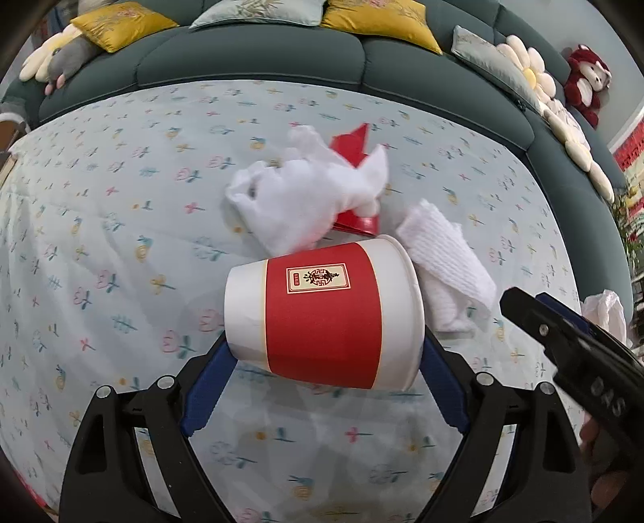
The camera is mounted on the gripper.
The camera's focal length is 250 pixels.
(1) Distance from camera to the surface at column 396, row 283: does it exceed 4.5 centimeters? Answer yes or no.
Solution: yes
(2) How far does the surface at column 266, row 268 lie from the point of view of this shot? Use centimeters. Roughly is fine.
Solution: about 11 centimeters
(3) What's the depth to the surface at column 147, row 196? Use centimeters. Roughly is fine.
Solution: about 16 centimeters
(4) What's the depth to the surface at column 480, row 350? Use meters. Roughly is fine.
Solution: about 0.16 meters
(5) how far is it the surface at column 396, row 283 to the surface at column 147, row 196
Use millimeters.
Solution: about 199 millimeters
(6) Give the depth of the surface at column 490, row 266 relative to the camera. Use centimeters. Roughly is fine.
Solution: about 19 centimeters
